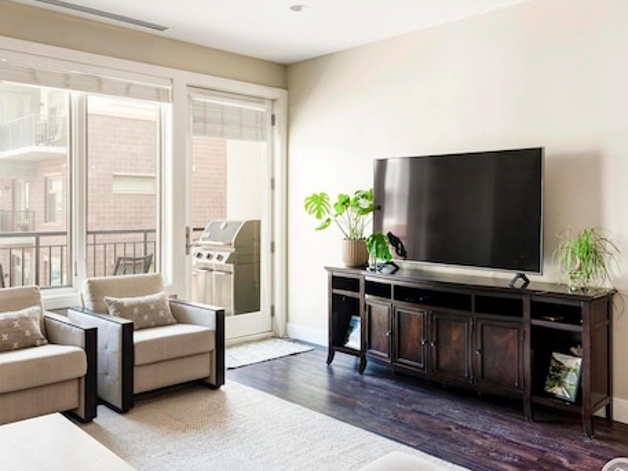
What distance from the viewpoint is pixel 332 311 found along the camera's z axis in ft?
15.3

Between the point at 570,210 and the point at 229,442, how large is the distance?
250cm

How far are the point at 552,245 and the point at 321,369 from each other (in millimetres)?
1956

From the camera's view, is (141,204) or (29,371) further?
(141,204)

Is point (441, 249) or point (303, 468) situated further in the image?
point (441, 249)

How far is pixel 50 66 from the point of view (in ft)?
13.7

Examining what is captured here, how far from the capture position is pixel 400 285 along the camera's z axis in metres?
4.21

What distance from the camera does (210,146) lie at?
205 inches

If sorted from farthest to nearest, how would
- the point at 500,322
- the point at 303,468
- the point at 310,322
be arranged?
the point at 310,322
the point at 500,322
the point at 303,468

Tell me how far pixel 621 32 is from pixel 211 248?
11.7 feet

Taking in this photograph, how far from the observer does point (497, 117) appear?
403 centimetres

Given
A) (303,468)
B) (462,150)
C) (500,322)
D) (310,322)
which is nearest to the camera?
(303,468)

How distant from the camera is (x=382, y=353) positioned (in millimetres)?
4295

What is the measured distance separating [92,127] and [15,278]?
49.2 inches

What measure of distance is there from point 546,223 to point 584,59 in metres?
1.05

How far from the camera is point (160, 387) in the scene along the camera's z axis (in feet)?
12.5

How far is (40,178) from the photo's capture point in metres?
4.25

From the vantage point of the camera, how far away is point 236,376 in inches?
172

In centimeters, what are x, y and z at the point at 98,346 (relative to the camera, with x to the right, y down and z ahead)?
(-139, 71, 379)

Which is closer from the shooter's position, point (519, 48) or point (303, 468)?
point (303, 468)

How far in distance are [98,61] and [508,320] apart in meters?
3.45

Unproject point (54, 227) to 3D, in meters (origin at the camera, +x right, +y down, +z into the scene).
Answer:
(-1.90, -0.06, 4.32)

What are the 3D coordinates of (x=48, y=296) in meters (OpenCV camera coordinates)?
(-1.90, 0.44, 4.24)
